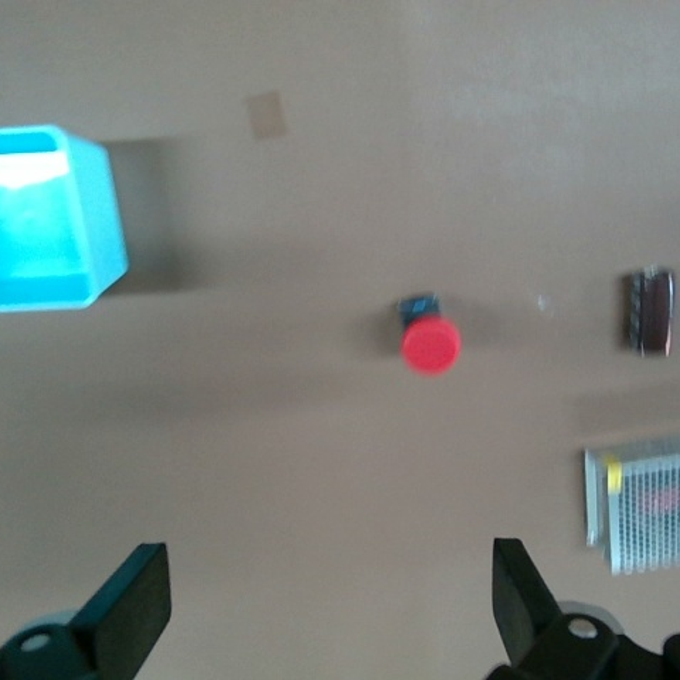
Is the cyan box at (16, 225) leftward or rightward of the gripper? Looks like left.
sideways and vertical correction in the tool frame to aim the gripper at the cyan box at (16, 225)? You'd move 25.0 centimeters left and 13.0 centimeters up.
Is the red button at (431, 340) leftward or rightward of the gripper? Looks like right.
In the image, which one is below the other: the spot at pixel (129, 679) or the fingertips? In the image, the spot at pixel (129, 679) is below the fingertips.
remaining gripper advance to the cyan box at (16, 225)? Approx. 25.0 centimeters.
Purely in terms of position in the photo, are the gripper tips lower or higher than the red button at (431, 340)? The gripper tips are lower in the photo.
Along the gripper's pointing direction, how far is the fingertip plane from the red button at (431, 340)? Close to 19.3 centimeters.
